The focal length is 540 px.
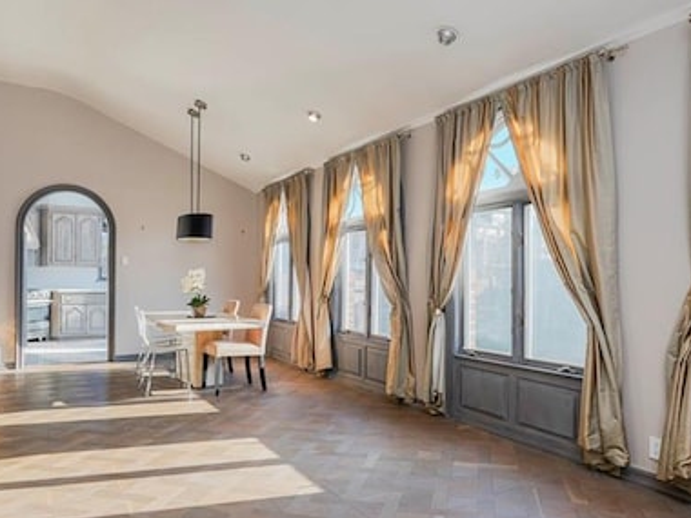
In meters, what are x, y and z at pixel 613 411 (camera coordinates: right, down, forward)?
(1.64, 0.94, 3.33)

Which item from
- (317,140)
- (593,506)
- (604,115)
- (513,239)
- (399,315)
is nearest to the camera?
(593,506)

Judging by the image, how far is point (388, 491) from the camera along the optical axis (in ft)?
10.2

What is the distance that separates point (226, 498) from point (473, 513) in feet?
4.37

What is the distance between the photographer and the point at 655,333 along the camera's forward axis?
127 inches

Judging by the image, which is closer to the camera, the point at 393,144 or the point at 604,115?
the point at 604,115

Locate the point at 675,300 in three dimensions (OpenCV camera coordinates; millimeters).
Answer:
(1893, 244, 3145)

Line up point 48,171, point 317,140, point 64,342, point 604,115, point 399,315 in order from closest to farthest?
point 604,115 → point 399,315 → point 317,140 → point 48,171 → point 64,342

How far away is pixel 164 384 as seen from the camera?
6.14m

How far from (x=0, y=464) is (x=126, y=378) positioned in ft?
9.80

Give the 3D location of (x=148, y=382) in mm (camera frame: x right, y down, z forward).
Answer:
(-2213, 1391, 6029)

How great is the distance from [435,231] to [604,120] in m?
1.75

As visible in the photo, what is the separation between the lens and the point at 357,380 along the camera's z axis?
622 centimetres

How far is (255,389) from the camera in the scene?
19.3 ft

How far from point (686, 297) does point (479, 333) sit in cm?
183

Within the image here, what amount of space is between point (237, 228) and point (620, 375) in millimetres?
6624

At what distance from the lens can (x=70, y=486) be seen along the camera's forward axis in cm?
311

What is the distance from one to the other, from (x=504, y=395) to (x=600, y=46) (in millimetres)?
2558

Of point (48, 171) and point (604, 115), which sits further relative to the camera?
point (48, 171)

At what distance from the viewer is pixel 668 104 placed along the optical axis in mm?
3230

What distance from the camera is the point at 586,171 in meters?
3.53

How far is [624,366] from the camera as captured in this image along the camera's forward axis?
339cm

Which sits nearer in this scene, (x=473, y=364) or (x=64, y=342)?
(x=473, y=364)
